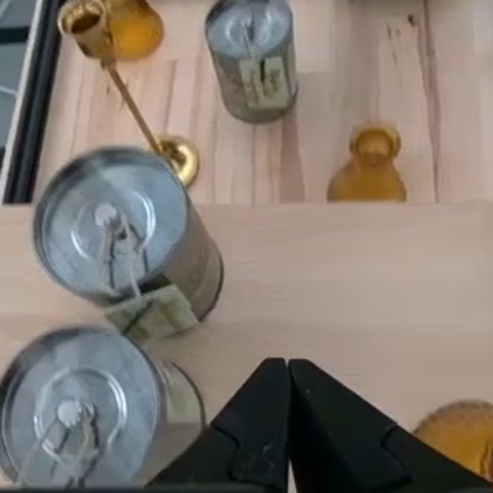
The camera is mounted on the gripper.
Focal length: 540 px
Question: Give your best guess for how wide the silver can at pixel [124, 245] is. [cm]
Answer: Roughly 7 centimetres.

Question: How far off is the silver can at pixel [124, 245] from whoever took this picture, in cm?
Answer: About 25 centimetres from the camera.

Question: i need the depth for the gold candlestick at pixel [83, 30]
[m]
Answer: Roughly 0.35 metres.

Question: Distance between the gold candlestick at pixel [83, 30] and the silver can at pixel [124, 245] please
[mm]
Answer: Roughly 192 millimetres.

